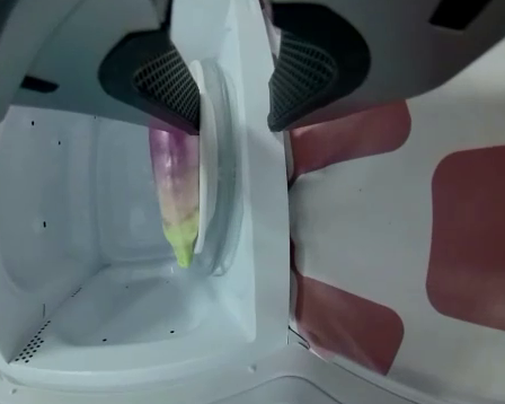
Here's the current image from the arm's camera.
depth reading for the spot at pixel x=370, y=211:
7 cm.
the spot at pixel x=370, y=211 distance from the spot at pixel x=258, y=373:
10 cm.
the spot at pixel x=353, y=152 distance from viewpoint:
8 cm.
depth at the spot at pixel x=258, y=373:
7 cm.
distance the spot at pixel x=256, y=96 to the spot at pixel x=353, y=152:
7 cm.
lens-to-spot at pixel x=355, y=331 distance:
7 cm.
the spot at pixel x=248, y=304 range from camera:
9 cm.
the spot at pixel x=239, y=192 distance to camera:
10 cm.
